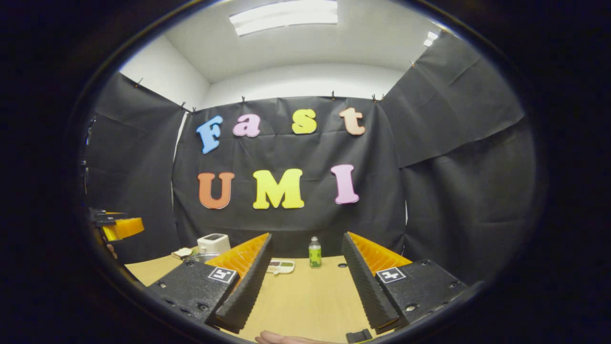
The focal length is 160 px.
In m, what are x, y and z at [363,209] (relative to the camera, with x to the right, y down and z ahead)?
(0.397, 0.270, 1.001)

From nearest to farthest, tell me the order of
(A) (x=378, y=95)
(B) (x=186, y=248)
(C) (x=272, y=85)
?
1. (B) (x=186, y=248)
2. (A) (x=378, y=95)
3. (C) (x=272, y=85)

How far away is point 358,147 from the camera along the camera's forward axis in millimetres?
1094

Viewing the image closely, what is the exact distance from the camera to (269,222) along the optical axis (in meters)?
0.99

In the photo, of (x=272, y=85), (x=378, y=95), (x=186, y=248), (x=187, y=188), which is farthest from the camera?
(x=272, y=85)

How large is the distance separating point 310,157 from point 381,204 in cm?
64.7

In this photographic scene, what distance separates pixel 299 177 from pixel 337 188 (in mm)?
285

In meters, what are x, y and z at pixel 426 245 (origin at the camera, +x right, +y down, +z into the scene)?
(0.786, 0.519, 0.682)

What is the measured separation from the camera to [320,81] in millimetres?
1611

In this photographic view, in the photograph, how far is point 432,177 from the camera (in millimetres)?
695

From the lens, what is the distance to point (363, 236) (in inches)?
37.39

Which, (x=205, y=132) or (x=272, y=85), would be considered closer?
(x=205, y=132)

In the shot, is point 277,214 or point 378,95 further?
point 378,95

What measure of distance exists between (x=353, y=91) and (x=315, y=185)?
1570 mm

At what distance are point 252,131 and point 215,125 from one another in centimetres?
34.4

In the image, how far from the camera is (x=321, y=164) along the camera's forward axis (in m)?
1.09

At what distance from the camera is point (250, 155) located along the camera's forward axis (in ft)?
3.56

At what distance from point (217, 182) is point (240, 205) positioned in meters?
0.26

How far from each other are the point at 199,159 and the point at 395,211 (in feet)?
5.09

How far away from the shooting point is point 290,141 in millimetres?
1152

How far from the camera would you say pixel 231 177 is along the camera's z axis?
3.394 feet

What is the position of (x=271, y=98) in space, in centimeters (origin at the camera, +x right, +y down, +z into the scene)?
(-32.5, -80.3, 121.7)

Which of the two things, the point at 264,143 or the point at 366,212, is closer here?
the point at 366,212
